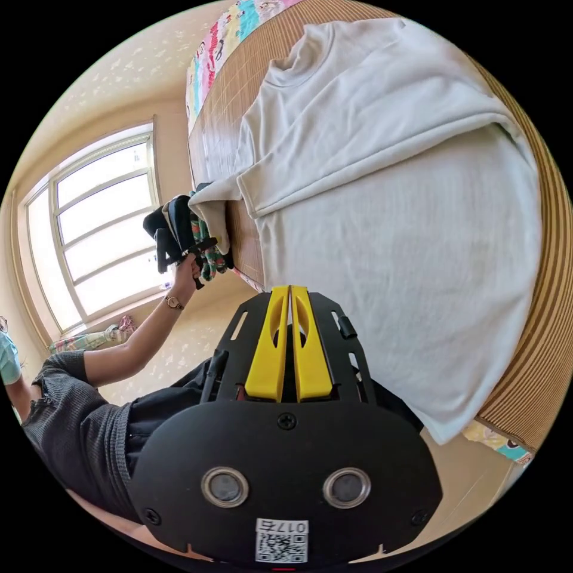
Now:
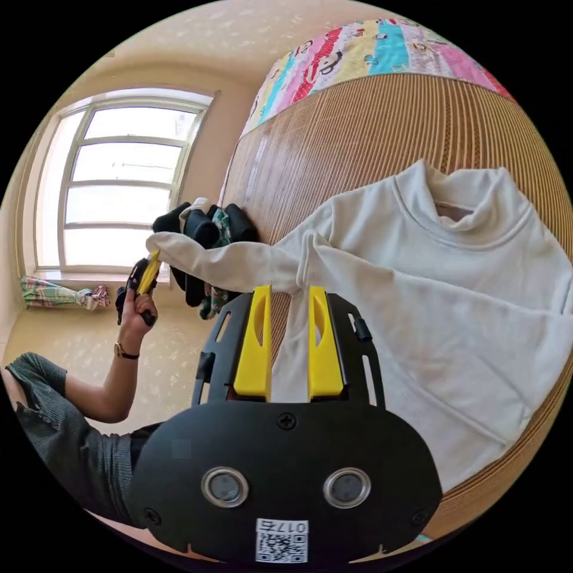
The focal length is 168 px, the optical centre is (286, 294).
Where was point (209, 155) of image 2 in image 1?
[171, 166]
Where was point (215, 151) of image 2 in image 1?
[175, 161]
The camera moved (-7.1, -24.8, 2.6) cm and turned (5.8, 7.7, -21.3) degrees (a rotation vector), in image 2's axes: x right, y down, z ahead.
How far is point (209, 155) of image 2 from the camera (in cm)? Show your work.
In image 1: (171, 166)
Lens distortion: too large to triangulate
Depth ≈ 119.4 cm
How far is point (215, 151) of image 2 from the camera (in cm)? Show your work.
In image 1: (175, 161)
Lens distortion: too large to triangulate
Depth ≈ 119.5 cm
